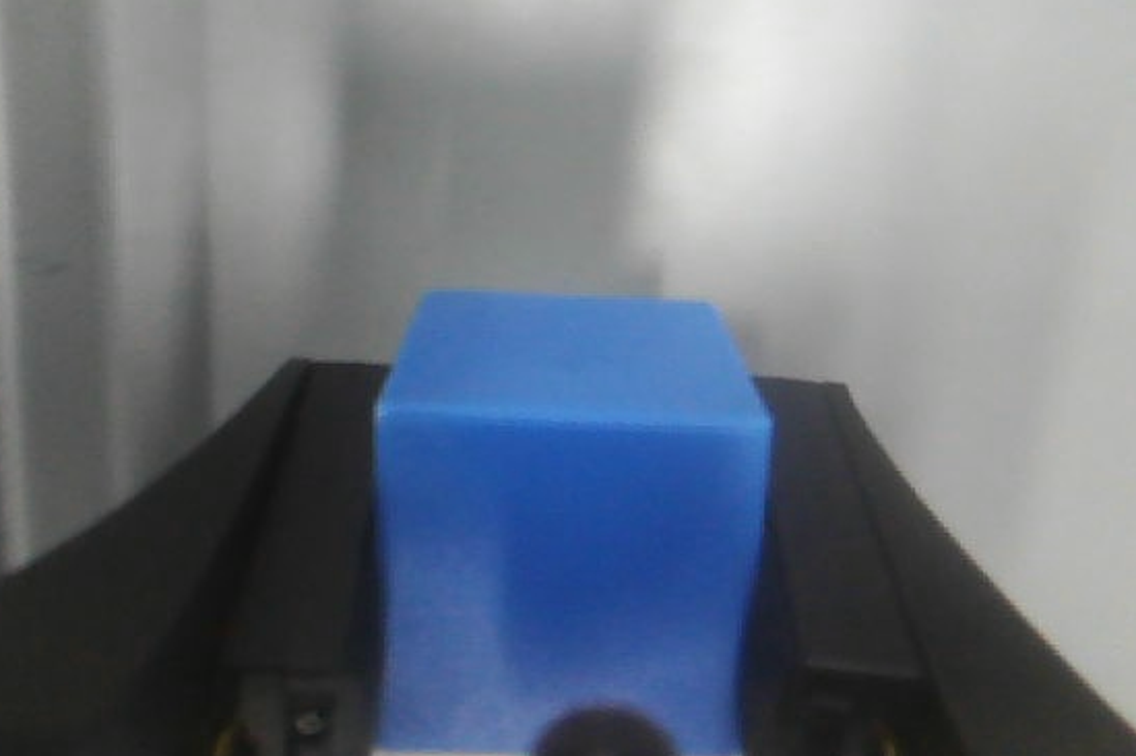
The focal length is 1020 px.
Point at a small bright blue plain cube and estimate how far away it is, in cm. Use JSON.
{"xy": [575, 443], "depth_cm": 8.8}
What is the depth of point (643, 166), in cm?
14.8
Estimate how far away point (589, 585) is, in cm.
9.1
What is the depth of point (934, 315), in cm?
15.6
